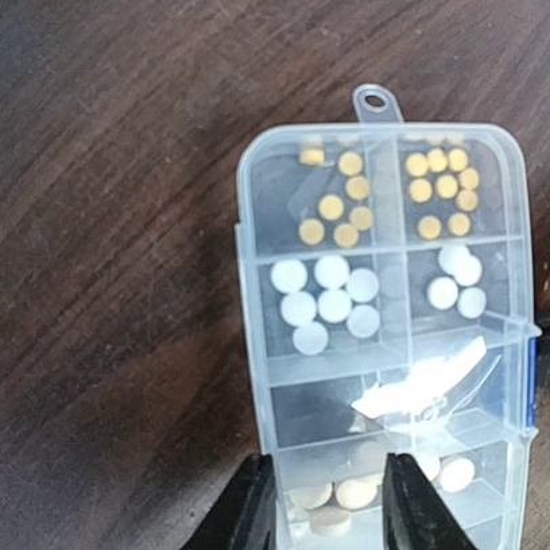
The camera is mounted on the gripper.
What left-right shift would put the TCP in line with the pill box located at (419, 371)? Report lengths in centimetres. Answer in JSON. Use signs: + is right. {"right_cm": 2.1}
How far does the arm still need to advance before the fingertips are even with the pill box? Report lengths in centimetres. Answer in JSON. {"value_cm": 1.9}
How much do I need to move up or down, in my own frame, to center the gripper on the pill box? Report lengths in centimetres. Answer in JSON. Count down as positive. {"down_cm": -1.5}
